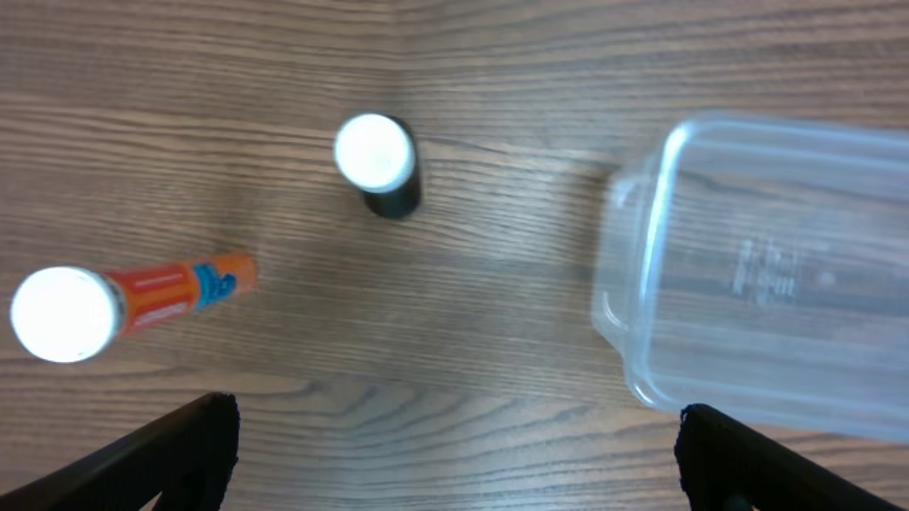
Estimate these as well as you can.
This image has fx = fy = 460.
How far is the white ribbed cap at 64,312 from where the fingertips are?
A: 76 millimeters
B: 150 millimeters
-> B: 150 millimeters
